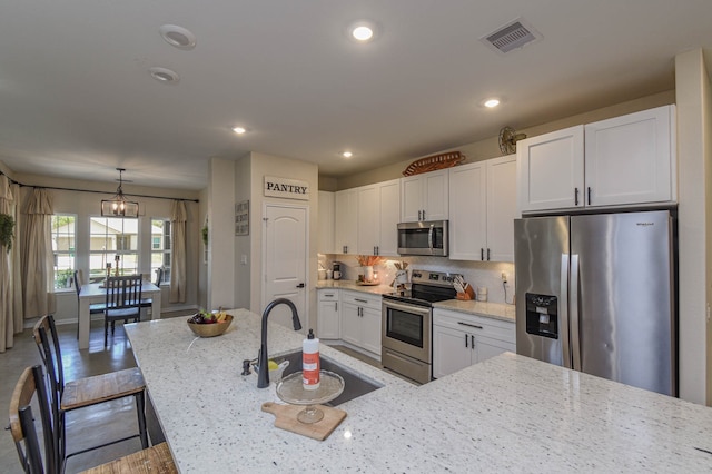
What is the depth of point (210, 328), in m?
2.15
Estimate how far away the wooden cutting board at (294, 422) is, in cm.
112.6
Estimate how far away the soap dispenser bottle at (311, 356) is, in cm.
113.4
